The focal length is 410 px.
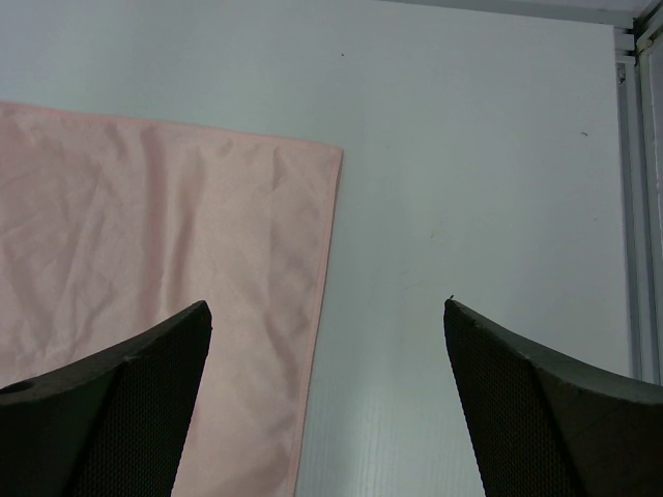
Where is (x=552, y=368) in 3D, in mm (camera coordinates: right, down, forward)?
(46, 25, 84)

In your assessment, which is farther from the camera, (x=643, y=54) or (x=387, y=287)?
(x=643, y=54)

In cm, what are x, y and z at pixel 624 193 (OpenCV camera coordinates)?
(28.3, -5.4, 38.5)

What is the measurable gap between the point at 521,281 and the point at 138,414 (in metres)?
0.349

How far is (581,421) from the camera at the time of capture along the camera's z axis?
6.8 cm

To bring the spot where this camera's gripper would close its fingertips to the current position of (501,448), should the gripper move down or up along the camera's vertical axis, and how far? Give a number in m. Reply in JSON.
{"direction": "down", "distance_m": 0.028}

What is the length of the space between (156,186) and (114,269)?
0.086 meters

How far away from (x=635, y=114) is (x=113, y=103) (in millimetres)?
530

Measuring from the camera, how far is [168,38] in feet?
1.405

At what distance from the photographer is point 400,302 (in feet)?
1.186

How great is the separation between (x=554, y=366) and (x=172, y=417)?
0.322 ft

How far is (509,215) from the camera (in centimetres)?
38.0

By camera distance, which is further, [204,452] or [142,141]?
[142,141]

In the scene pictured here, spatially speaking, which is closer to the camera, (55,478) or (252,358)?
(55,478)

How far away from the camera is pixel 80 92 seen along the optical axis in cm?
41.3

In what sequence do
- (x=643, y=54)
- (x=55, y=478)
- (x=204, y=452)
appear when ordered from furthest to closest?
(x=643, y=54) → (x=204, y=452) → (x=55, y=478)

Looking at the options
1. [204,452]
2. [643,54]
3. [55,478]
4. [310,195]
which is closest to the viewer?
[55,478]

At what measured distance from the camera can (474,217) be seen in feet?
1.245

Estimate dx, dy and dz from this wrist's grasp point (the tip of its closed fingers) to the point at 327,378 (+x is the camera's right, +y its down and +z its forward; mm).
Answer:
(0, 90, 198)

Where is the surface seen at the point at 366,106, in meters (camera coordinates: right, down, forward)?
(0.037, -0.145, 0.407)

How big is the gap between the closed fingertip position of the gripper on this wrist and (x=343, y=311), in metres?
0.214

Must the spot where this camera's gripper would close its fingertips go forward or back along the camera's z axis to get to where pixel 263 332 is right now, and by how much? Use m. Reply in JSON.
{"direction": "forward", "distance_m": 0.205}

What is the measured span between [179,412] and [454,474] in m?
0.291

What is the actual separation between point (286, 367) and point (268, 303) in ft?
0.186

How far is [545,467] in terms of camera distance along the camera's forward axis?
79mm

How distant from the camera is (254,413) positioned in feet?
1.114

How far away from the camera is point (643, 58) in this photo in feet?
1.385
